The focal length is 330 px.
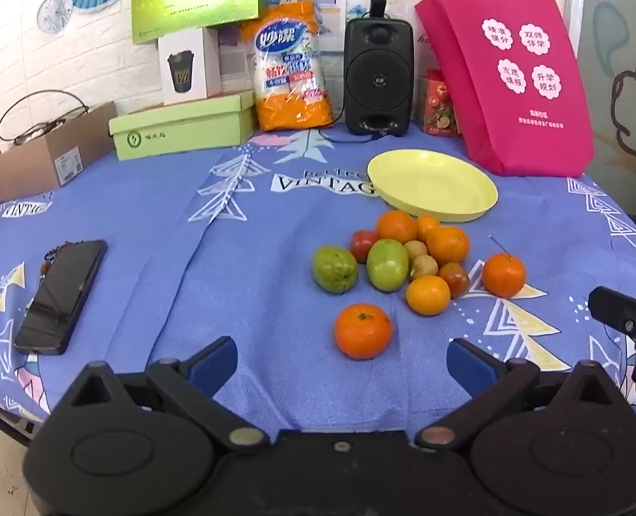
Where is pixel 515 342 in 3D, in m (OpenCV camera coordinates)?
(0.154, 0.067, 0.216)

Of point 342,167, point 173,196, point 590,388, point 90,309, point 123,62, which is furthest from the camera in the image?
point 123,62

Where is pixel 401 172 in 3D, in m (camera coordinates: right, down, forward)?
(0.122, -0.127, 0.461)

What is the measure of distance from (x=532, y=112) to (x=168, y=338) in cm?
64.2

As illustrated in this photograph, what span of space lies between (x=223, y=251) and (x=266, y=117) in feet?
1.21

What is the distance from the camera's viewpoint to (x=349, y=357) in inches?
9.05

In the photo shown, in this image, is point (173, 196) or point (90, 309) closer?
point (90, 309)

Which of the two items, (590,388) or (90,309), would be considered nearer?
(590,388)

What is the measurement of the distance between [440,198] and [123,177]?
0.52m

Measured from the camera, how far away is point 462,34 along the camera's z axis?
0.43 metres

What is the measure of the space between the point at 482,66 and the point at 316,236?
42.3 centimetres

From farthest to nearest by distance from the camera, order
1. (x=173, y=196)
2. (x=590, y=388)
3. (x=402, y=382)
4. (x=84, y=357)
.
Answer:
(x=173, y=196) > (x=84, y=357) > (x=402, y=382) > (x=590, y=388)

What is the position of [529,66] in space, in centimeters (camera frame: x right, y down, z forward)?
(39.6, -37.1, 44.9)

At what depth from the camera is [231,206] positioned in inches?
15.70

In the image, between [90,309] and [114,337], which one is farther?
[90,309]

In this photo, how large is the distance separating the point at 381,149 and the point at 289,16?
0.33 metres

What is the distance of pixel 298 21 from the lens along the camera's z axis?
51.1cm

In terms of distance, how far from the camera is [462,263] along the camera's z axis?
0.998 feet

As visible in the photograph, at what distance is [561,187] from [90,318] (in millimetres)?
695

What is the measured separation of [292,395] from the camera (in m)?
0.21

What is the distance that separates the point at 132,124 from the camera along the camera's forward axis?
52.4cm

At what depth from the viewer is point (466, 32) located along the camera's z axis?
0.43 meters

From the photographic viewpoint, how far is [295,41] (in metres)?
0.53
